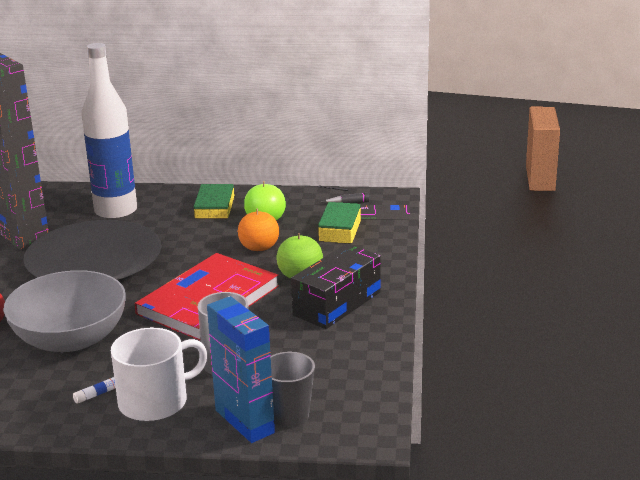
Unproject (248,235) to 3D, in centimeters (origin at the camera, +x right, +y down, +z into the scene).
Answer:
(-11.5, -0.7, 186.1)

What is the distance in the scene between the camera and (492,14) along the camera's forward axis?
14.419ft

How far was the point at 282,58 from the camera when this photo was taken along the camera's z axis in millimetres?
2231

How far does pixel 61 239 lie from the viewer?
6.292 ft

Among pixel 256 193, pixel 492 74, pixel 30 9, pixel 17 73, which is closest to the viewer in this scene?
pixel 17 73

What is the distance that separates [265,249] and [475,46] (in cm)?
279.1

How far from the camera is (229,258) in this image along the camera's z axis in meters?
1.834

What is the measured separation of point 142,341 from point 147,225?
18.79 inches

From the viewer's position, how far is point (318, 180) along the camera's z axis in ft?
7.702

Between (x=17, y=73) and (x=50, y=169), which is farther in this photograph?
(x=50, y=169)

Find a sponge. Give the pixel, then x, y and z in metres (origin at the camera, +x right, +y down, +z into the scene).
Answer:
(339, 222), at (0.032, -0.029, 1.908)

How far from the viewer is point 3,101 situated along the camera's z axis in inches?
70.80

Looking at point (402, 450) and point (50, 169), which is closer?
point (402, 450)

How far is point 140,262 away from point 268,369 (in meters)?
0.503

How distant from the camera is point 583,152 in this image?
405.0cm

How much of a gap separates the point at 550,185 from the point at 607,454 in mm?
1358

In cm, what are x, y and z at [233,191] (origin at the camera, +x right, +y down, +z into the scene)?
(-15.5, -8.7, 206.6)

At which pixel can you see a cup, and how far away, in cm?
(291,388), 143.8 cm

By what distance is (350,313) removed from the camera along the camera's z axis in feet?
5.635
